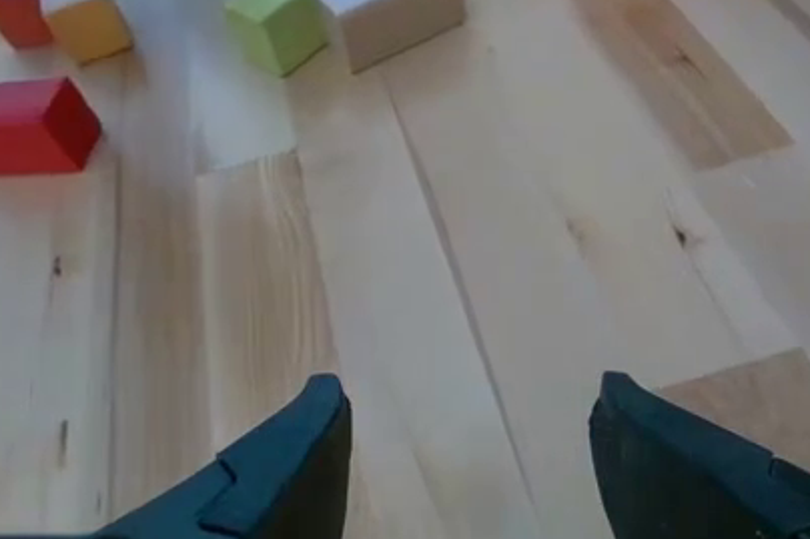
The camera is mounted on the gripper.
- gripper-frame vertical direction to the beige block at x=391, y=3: Up
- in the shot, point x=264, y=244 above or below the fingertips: Above
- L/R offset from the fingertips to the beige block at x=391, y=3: Left: 1.8 cm
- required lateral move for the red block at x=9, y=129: Left
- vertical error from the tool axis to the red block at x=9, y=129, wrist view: Up: 2.9 cm
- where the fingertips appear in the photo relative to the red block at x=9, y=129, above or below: Below
